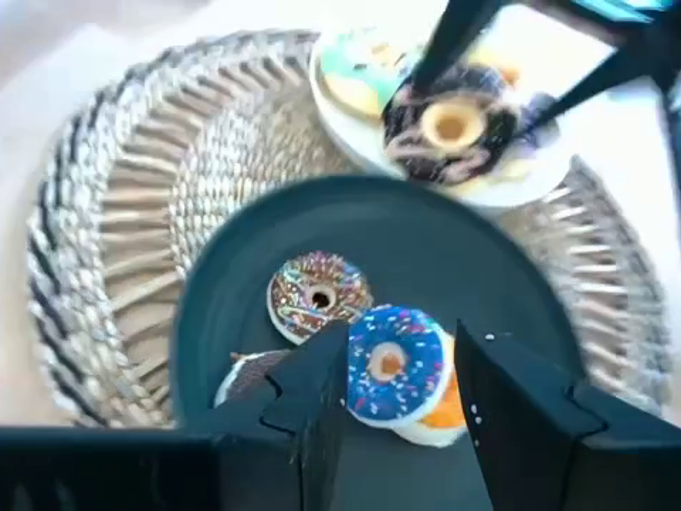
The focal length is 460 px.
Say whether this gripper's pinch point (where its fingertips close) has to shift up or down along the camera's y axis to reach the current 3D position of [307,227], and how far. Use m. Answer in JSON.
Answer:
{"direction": "up", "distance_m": 0.035}

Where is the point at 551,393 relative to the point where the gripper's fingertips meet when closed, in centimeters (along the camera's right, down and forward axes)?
(1.9, 0.0, -4.3)

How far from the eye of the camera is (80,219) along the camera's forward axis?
0.229 meters

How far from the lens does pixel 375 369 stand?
0.184 m

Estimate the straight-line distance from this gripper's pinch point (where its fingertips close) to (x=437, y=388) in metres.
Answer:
0.078

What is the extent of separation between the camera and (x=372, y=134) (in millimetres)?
292

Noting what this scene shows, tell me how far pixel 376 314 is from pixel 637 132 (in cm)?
37.5

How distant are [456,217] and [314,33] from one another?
8.38 inches

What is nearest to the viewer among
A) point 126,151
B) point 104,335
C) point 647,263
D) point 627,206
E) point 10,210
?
point 104,335

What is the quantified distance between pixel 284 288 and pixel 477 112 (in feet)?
0.512

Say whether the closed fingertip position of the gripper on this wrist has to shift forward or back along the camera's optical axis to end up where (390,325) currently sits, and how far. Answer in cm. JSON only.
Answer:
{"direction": "forward", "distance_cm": 8.2}

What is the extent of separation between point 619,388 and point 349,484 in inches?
6.73

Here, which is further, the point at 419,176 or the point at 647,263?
the point at 647,263

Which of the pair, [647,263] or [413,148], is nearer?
[413,148]

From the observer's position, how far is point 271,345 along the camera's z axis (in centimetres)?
20.8

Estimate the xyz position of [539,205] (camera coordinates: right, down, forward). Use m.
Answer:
(0.141, -0.036, 0.323)

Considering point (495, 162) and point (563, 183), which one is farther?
point (563, 183)

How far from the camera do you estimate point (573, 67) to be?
1.502 feet

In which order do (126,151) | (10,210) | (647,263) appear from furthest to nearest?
(647,263) > (126,151) > (10,210)

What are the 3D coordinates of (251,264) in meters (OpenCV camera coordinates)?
(-0.043, 0.005, 0.222)

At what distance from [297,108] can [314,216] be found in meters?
0.107

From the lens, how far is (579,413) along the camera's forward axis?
0.198ft

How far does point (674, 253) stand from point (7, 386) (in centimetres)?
42.1

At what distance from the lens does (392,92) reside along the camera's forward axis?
292mm

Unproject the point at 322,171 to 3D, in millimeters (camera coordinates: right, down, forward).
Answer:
(-11, -53, 288)

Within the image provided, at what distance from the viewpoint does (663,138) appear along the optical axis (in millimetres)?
429

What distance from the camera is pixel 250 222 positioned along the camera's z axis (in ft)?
0.732
